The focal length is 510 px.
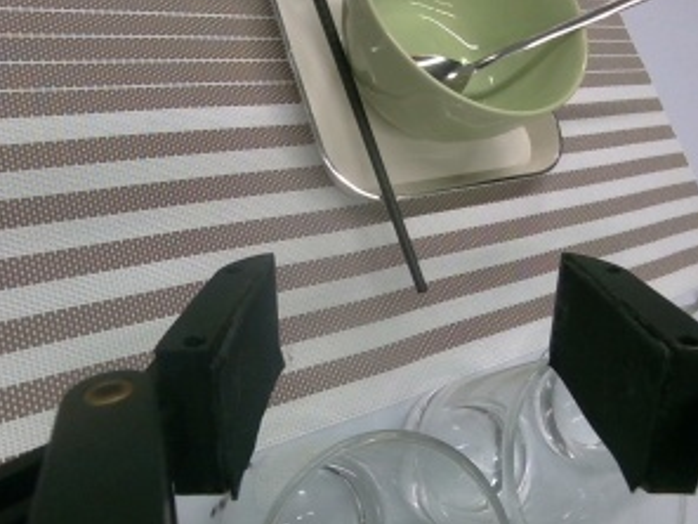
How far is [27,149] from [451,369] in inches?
7.97

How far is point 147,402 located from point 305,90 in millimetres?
198

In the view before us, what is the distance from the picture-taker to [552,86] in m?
0.24

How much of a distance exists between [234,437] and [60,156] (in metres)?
0.18

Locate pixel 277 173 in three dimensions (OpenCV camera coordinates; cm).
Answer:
(-3.3, -4.1, 23.9)

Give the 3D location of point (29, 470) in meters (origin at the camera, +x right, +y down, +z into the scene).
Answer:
(-0.039, 0.026, 0.065)

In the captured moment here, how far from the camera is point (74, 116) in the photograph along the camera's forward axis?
21.3cm

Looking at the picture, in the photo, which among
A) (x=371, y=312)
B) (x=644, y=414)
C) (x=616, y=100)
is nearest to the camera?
(x=644, y=414)

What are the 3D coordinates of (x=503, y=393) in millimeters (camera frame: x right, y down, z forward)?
(73, 62, 239)

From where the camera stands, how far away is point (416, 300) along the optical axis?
24.6cm

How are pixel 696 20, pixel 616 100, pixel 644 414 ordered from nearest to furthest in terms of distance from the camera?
pixel 644 414, pixel 616 100, pixel 696 20

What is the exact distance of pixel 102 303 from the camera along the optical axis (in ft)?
0.65

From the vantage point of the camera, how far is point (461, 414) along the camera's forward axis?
0.23 m

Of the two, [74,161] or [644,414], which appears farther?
[74,161]

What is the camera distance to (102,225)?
205mm

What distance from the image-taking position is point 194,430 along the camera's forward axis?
72 millimetres

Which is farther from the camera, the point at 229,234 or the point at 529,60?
the point at 529,60

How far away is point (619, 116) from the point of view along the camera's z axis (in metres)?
0.35

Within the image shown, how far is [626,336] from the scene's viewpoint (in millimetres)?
78

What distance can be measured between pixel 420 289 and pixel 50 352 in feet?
0.47

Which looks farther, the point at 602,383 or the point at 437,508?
the point at 437,508

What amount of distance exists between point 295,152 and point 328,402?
11.7 cm

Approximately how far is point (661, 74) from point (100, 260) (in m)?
0.41
